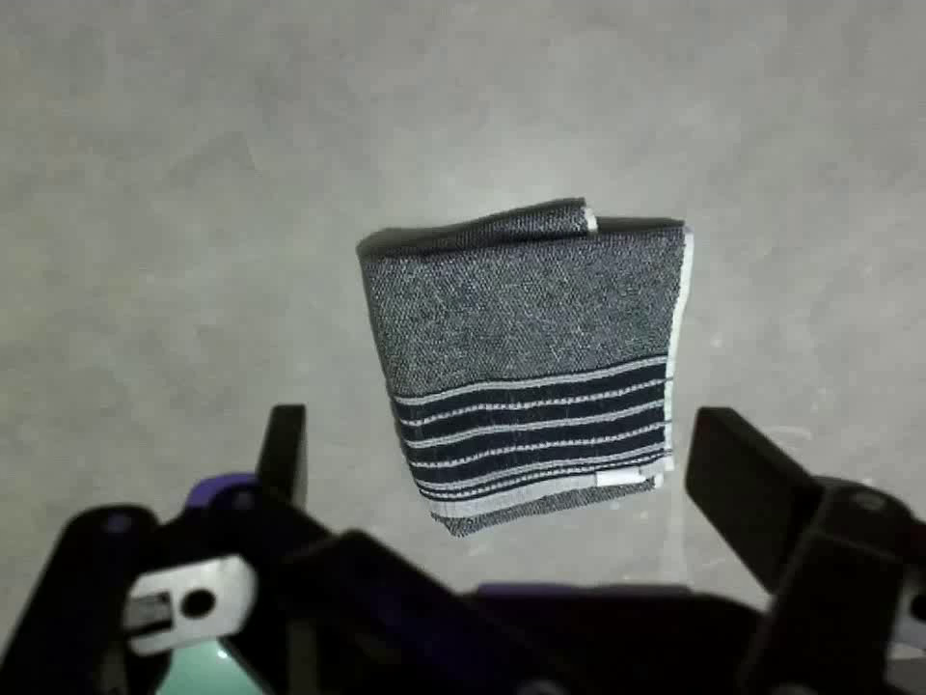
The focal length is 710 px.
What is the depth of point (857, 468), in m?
0.63
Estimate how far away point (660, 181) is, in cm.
53.2
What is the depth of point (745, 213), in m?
0.54
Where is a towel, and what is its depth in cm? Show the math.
Position in the image: (527, 297)
Edge pixels: (387, 389), (677, 339)
Apparent size = √((677 - 387)² + (389 - 339)²) = 294 px
Actual size ≈ 23.5 cm
Depth = focal length · actual size / apparent size = 710 · 23.5 / 294 = 56.8 cm
